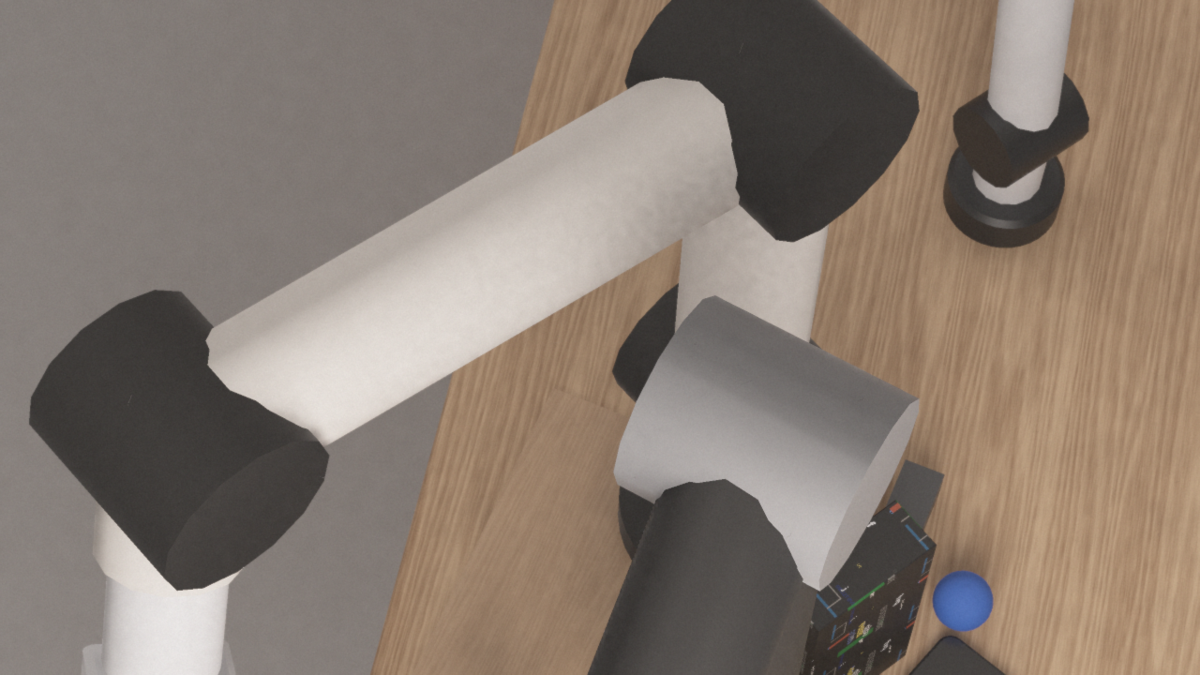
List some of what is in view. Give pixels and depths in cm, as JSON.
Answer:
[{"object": "ball", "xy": [963, 601], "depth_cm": 193.6}]

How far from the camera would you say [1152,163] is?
2.144m

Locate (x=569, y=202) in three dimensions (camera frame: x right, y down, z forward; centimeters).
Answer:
(-1.5, -6.8, 149.3)

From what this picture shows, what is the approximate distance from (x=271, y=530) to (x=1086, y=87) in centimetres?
88.3

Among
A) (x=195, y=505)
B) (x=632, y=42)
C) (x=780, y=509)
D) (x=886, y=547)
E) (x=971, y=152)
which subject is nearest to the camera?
(x=780, y=509)

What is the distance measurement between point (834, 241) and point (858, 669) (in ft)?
1.142

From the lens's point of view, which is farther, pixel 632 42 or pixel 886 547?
pixel 632 42

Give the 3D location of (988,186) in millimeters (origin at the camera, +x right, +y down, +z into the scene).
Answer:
(271, -106, 2074)

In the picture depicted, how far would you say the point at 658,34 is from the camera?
1.519m

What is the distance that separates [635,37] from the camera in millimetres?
2188

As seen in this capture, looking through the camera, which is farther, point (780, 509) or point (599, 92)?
point (599, 92)

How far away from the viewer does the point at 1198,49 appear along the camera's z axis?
86.29 inches

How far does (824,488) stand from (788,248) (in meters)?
0.322

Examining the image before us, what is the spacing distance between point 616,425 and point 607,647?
2.327 feet

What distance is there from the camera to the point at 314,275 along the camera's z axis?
1505mm

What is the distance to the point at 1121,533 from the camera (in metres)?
2.003

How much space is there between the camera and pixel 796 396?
1324 millimetres

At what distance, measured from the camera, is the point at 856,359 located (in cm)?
206.3
